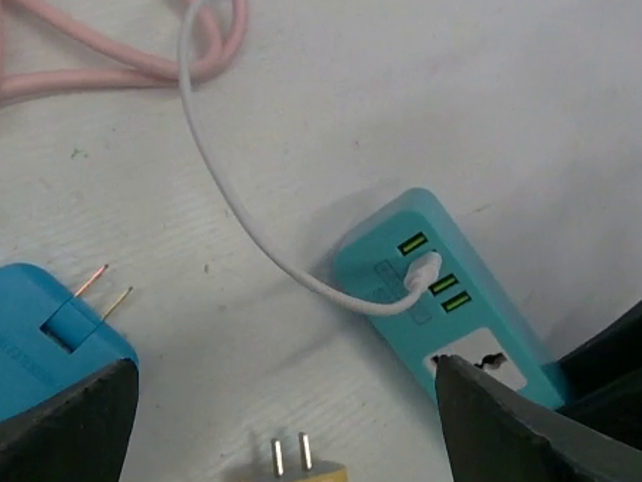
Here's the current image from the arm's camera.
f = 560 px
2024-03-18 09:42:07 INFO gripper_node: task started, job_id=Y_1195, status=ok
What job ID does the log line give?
The job ID in the log line is Y_1195.

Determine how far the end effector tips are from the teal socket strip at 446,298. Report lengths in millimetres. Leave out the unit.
104

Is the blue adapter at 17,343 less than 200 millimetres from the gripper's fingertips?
Yes.

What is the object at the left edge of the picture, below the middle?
It is a blue plug adapter with two metal prongs.

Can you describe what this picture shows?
A pale surface holds several pieces of electrical gear, including a teal power strip with a white cable plugged in, a blue two-pronged adapter, part of another plug and a loop of pink cord, with dark gripper parts at the edges.

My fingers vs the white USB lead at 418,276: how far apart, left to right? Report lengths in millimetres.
48 right

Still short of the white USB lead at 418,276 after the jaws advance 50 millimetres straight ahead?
Yes.

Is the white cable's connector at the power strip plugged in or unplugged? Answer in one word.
Plugged

